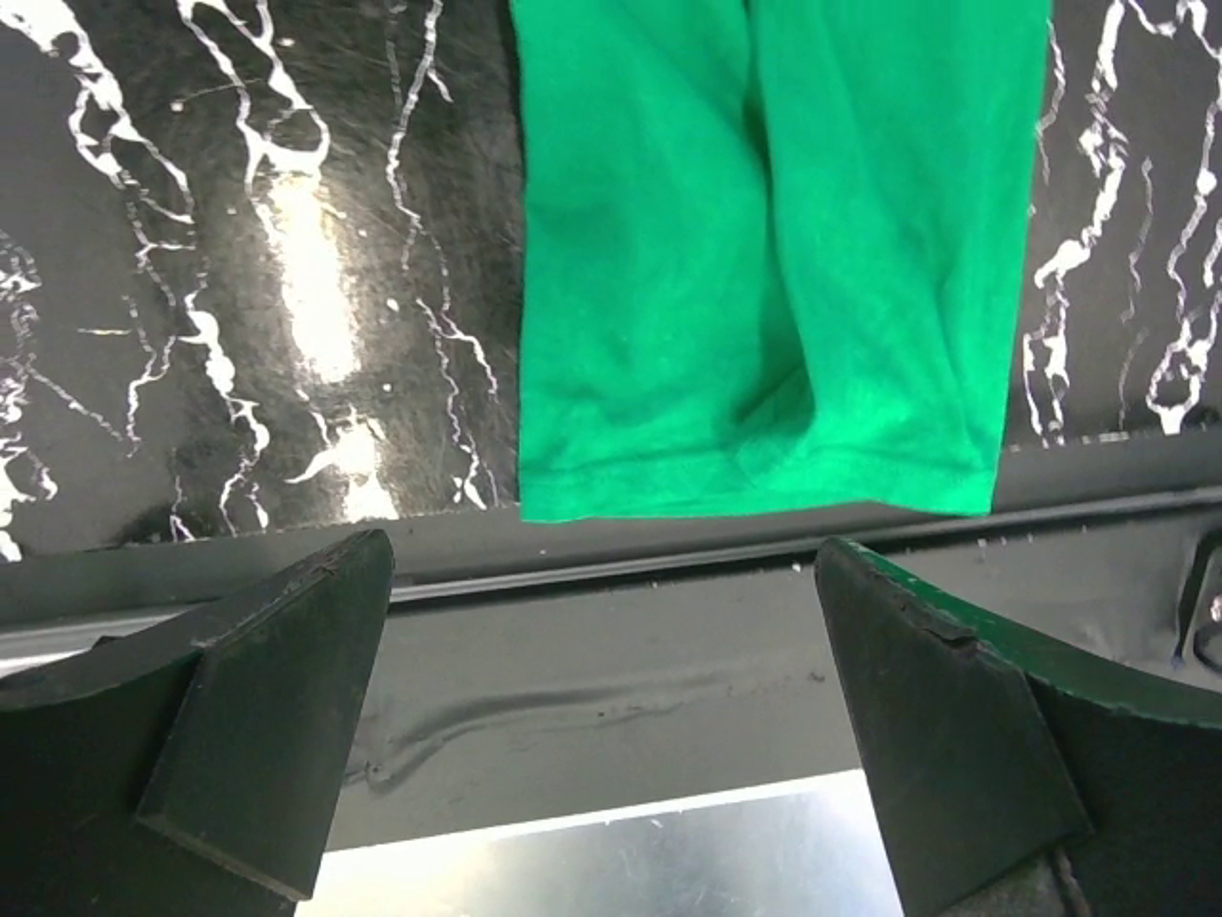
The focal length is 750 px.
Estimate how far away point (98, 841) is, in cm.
6.6
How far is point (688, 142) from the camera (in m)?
0.23
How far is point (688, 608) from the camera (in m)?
0.32
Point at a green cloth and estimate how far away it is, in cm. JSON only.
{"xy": [778, 190], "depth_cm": 23.4}
